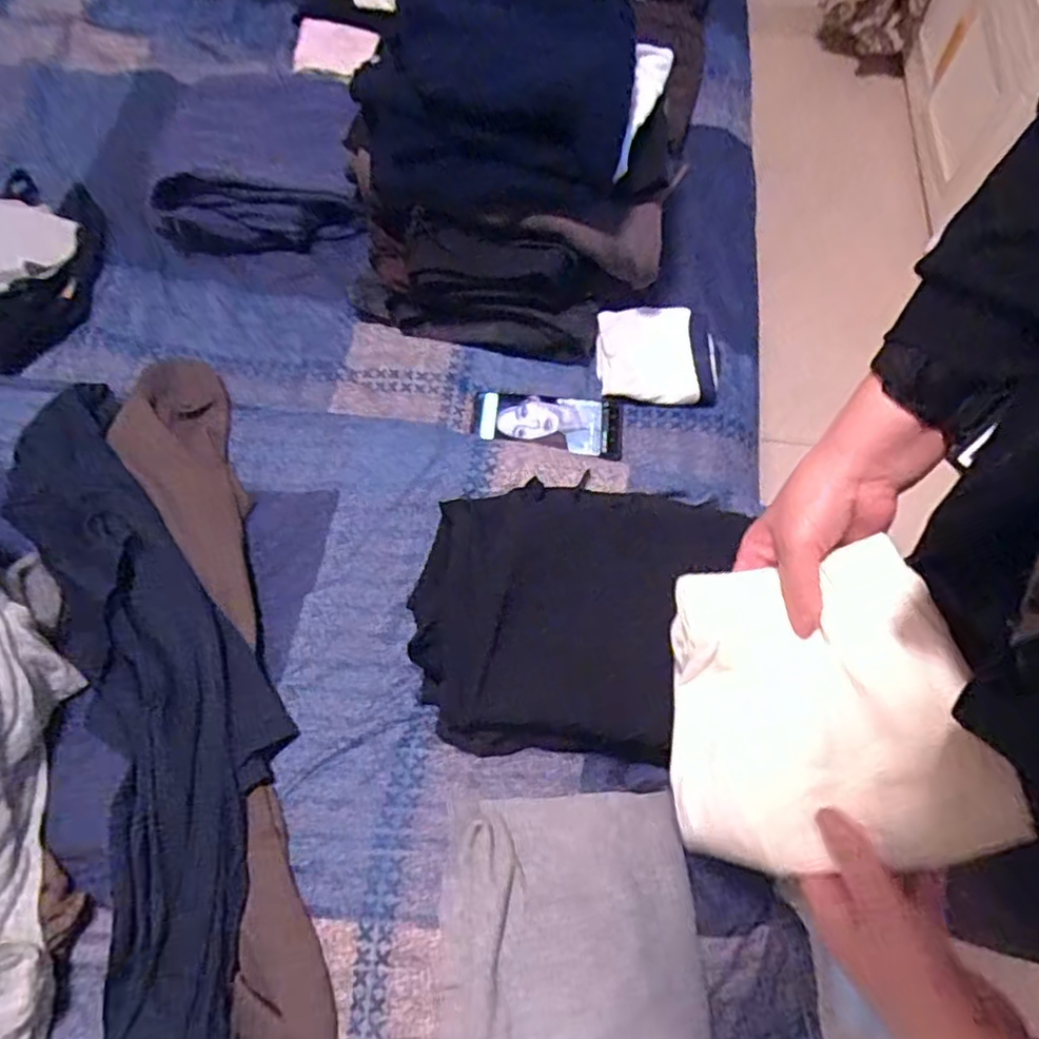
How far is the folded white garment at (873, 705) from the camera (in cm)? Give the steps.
Edges: (669, 780), (1020, 780)
Actual size ≈ 21.8 cm
Size in the image = 1020 - 669 = 351 px
Focal length ≈ 720 px
Depth = focal length × actual size / size in the image = 720 × 21.8 / 351 = 44.7 cm
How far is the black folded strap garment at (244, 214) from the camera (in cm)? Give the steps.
Edges: (152, 210), (364, 225)
Actual size ≈ 26.2 cm
Size in the image = √((364 - 152)² + (225 - 210)²) = 213 px
Depth = focal length × actual size / size in the image = 720 × 26.2 / 213 = 88.6 cm
